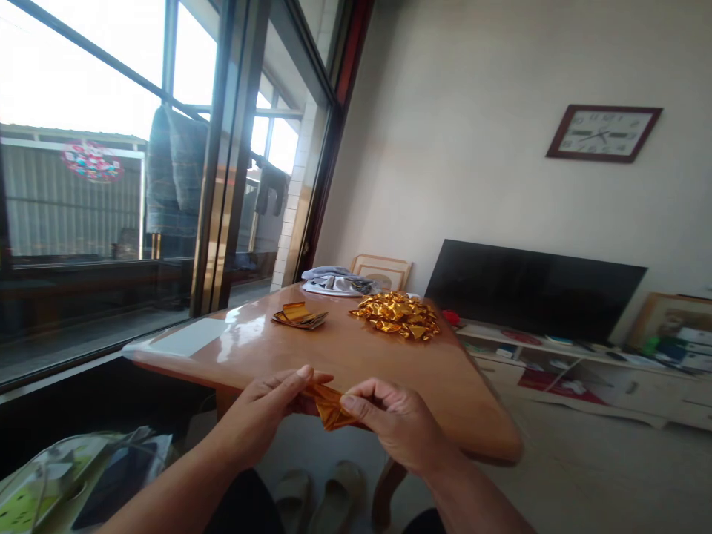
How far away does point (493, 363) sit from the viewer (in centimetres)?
160.2

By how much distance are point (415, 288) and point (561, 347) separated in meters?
1.095

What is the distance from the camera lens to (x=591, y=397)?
1.694m

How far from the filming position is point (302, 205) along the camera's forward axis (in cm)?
182.4

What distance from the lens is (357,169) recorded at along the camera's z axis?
188.1 cm

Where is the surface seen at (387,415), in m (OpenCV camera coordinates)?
(0.033, 0.209, 0.244)

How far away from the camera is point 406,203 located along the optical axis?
177.5 centimetres

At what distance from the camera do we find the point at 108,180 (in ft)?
5.670

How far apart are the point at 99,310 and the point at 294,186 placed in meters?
1.928

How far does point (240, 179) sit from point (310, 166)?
0.893 m

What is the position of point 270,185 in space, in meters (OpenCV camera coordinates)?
(-1.029, -1.289, 2.858)

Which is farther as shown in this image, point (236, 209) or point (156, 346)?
point (236, 209)

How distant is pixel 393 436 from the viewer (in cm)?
22.8

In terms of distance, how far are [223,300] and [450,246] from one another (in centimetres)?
525.3

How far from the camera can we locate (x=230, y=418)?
227mm

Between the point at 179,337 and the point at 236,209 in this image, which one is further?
the point at 236,209

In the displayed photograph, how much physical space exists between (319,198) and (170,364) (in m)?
1.596

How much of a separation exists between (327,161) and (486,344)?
201.1 centimetres

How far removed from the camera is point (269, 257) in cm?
234.7

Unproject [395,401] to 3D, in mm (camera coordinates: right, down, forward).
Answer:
(45, 203, 262)
